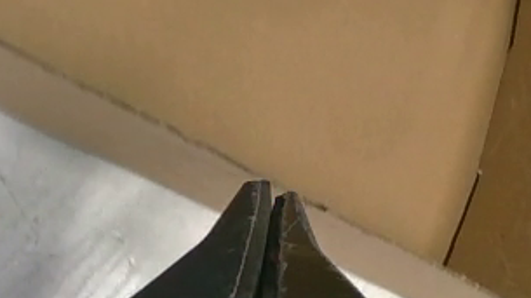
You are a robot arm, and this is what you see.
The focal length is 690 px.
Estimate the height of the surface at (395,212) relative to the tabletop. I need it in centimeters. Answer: Roughly 0.0cm.
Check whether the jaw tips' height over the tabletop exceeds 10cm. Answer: No.
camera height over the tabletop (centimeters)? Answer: Roughly 20.7cm.
